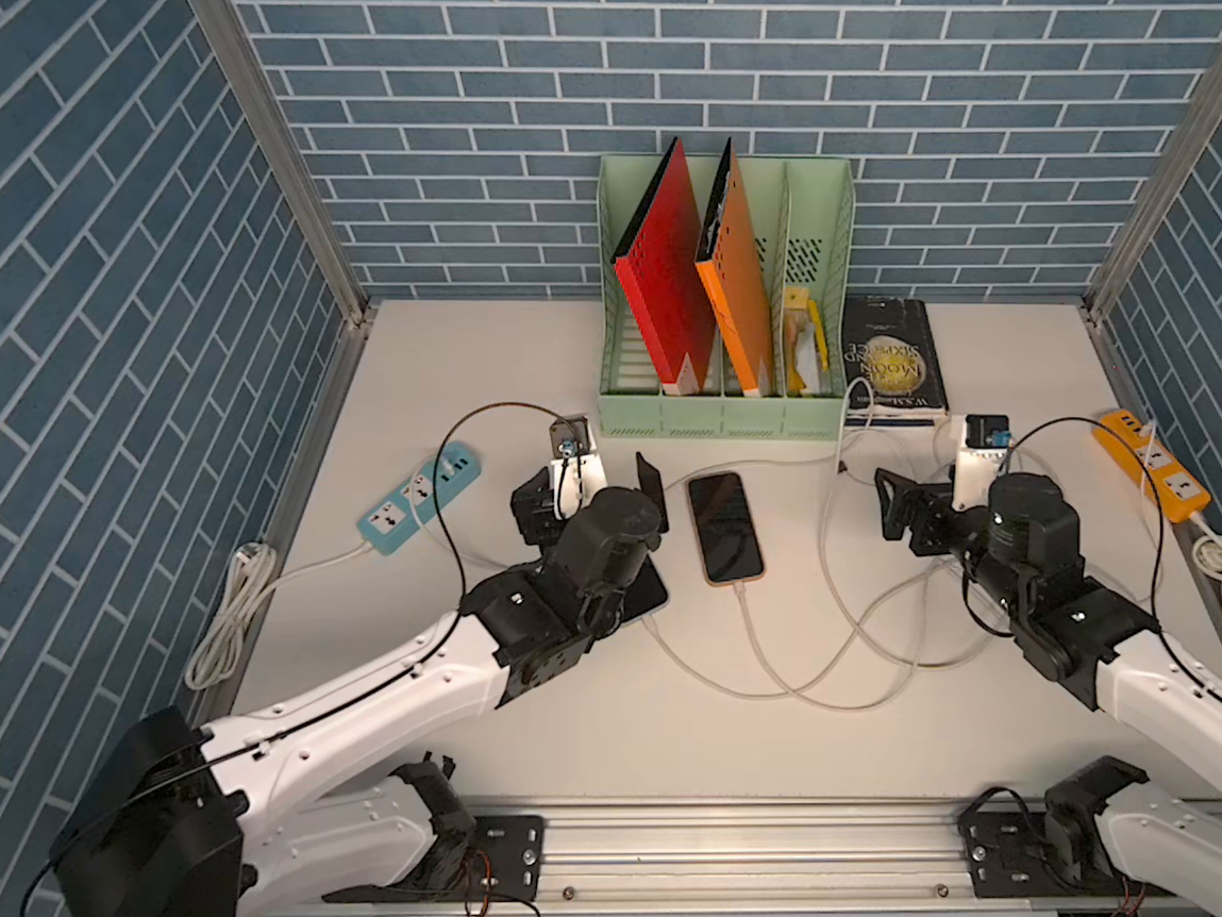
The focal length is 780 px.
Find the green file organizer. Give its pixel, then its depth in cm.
(798, 213), 105.7 cm
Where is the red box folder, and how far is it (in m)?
(662, 270), 0.860 m
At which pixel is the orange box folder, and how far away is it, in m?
(729, 262), 0.874 m
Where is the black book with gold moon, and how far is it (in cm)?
(887, 342), 114.8 cm
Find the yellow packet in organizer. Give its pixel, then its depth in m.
(805, 347), 1.118 m
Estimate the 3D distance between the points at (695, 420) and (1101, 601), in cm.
54.9
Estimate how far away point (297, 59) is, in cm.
96.2
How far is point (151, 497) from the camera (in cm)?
80.8
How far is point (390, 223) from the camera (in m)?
1.158
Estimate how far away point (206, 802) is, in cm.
45.1
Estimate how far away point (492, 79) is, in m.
0.982
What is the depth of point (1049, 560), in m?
0.616
